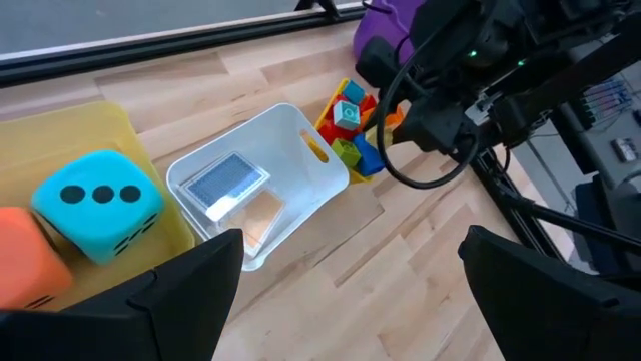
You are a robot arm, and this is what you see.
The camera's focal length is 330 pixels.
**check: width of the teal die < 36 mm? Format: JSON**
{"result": false}

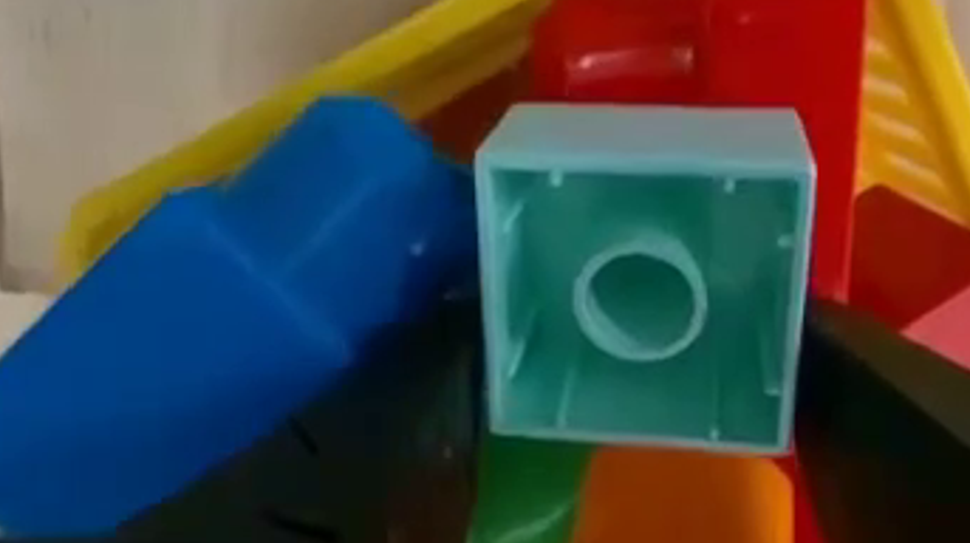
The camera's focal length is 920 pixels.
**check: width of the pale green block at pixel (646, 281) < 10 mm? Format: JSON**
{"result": false}

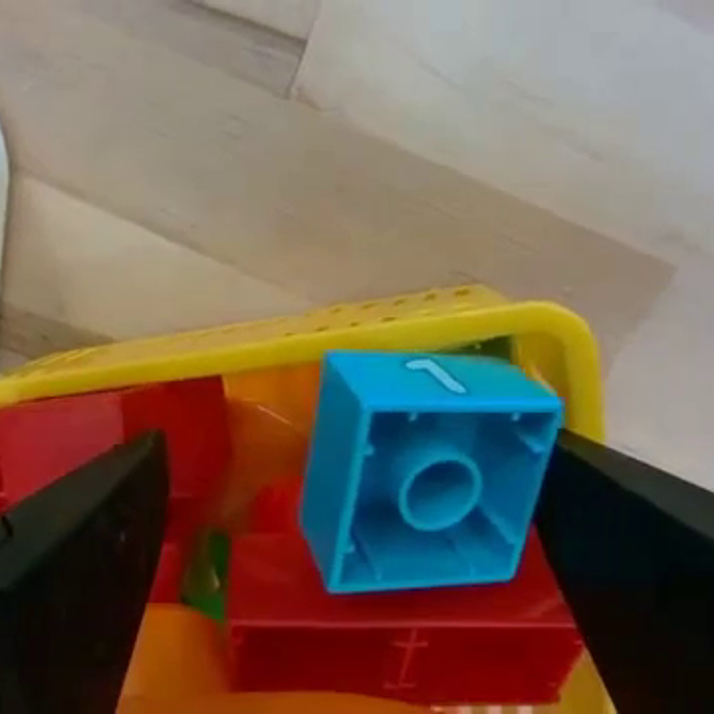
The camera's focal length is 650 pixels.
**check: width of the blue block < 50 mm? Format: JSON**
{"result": true}

